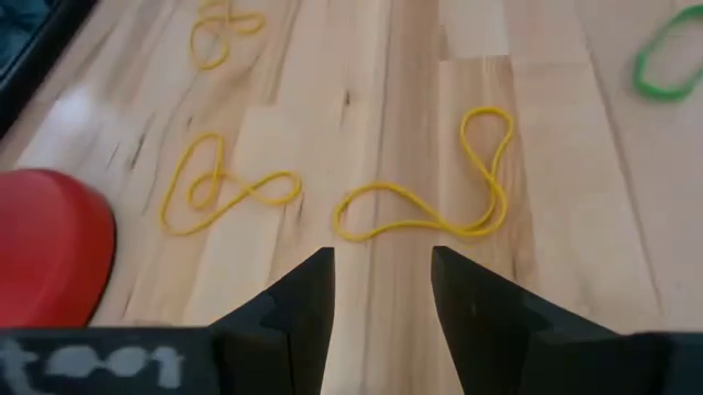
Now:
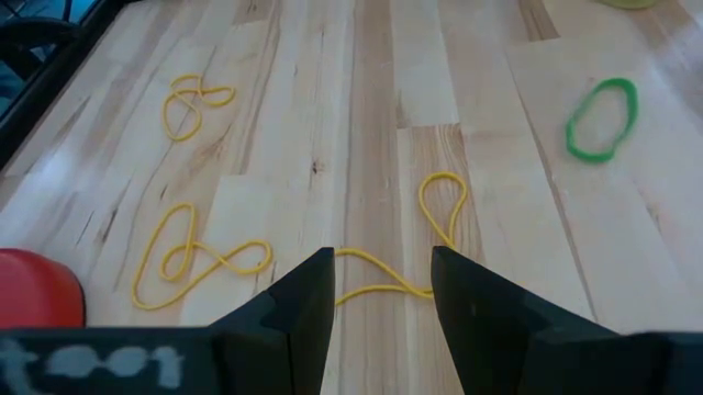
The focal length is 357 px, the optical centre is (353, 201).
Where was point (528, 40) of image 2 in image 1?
out of view
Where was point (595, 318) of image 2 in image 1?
[650, 269]
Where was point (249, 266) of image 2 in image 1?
[277, 196]
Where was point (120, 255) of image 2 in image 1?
[148, 181]
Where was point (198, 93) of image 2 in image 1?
[226, 21]
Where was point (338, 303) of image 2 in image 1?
[368, 238]
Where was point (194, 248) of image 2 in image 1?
[221, 177]
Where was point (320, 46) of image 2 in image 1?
out of view
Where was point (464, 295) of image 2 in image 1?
on the gripper
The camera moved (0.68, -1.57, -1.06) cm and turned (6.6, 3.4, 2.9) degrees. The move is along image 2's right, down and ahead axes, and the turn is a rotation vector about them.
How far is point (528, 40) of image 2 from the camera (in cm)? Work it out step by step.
In image 1: out of view, so can't triangulate
Depth ≈ 28.3 cm
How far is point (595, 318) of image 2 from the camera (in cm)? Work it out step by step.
In image 1: (650, 269)
Lens distortion: small
With the camera's turn undone = (650, 269) rotated by (-6.6, -3.4, -2.9) degrees = (627, 294)
Shift in x = 627 − 595 = 32 px
Pixels from centre = 627 − 353 = 274 px
Depth = (focal length × move right − pixels from centre × move ahead) ÷ shift = (357 × 0.68 − 274 × (-1.06)) ÷ 32 = (242.76 − (-290.44)) ÷ 32 = 533.2 ÷ 32 = 16.7 cm
